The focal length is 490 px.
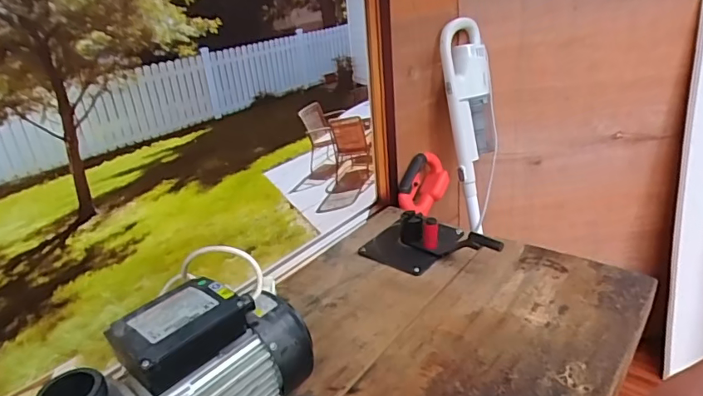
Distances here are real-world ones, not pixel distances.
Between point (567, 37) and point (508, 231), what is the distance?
1.921ft

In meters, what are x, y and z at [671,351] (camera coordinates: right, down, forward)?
(1.076, 0.517, 1.638)

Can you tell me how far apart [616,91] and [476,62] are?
1.426 ft

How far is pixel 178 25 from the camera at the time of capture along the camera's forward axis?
0.704 m

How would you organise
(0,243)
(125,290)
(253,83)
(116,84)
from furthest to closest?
(253,83) → (125,290) → (116,84) → (0,243)

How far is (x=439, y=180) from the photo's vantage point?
1.257 m

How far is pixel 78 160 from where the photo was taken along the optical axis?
0.637 m

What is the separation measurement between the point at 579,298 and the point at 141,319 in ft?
2.297

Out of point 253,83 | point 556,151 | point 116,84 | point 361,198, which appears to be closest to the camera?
point 116,84

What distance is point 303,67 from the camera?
887 mm

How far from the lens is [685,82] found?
1.323 m

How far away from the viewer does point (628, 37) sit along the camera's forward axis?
1258 mm

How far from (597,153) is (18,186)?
138.8cm

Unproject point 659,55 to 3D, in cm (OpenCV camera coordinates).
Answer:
(81.4, -37.7, 128.6)

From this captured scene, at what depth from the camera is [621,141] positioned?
1.399m

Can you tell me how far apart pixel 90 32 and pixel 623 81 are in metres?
1.283

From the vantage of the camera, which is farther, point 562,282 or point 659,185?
point 659,185

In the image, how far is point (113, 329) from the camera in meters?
0.509

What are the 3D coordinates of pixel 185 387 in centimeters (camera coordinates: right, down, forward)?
(-17.4, 19.8, 51.0)

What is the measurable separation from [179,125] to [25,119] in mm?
203

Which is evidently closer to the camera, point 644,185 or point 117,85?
point 117,85

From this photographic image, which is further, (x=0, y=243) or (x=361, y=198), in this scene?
(x=361, y=198)

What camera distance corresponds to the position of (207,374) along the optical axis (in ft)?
1.724
